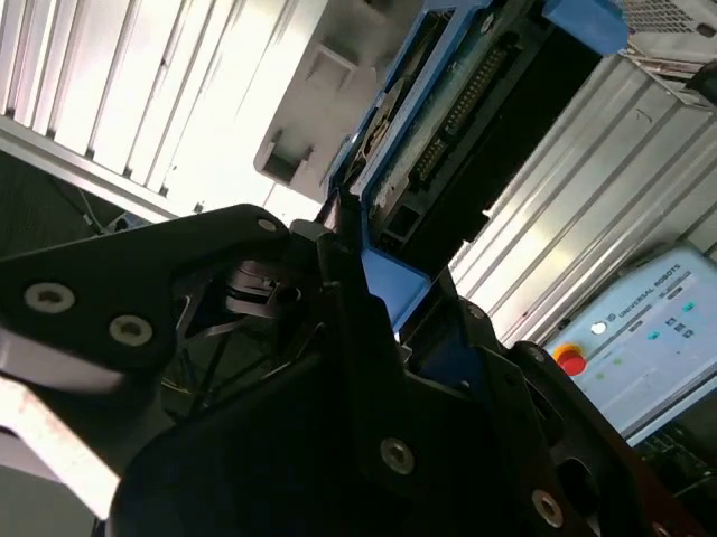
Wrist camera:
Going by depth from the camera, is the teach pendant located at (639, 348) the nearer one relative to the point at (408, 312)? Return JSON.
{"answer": false}
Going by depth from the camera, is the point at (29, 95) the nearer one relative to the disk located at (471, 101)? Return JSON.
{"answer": false}
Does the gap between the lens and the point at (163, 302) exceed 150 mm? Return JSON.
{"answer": false}
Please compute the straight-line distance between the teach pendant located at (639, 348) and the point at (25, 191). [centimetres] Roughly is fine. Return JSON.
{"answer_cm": 162}
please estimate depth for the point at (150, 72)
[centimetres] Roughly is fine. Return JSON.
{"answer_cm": 42}
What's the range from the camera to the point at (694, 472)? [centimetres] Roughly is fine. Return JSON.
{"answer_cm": 180}
